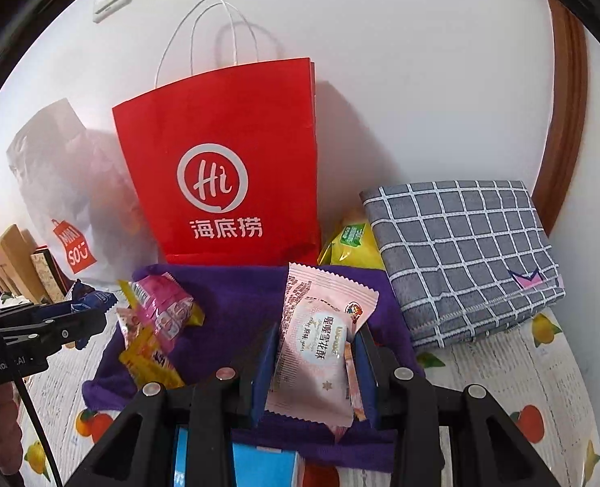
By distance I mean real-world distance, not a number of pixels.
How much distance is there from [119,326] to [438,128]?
20.88 inches

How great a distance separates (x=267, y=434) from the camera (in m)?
0.177

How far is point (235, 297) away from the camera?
314mm

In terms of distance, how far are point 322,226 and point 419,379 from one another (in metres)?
0.361

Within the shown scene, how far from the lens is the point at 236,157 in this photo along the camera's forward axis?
239 mm

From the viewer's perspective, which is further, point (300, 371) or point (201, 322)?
point (201, 322)

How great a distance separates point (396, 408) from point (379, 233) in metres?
0.261

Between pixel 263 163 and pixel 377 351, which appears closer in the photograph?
pixel 377 351

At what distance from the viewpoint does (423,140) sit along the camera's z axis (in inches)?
13.07

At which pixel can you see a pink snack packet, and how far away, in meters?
[317, 344], 0.101 meters

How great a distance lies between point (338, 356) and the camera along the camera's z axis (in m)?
0.097

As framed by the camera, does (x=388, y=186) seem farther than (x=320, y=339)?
Yes

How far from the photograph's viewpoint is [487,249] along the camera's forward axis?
29.1cm

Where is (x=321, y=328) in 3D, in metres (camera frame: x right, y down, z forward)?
(0.009, 0.037, 0.105)

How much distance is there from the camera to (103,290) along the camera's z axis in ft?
1.125

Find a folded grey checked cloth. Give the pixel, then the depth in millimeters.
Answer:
[463, 255], 286 millimeters

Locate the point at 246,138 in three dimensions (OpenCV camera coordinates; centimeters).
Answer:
(-5.4, -10.4, 22.8)

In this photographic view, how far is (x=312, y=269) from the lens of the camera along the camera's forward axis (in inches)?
5.16

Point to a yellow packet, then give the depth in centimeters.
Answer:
[349,247], 31.7 centimeters

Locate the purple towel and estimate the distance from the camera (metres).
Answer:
[237,296], 0.316 metres

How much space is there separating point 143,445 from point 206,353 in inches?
9.19
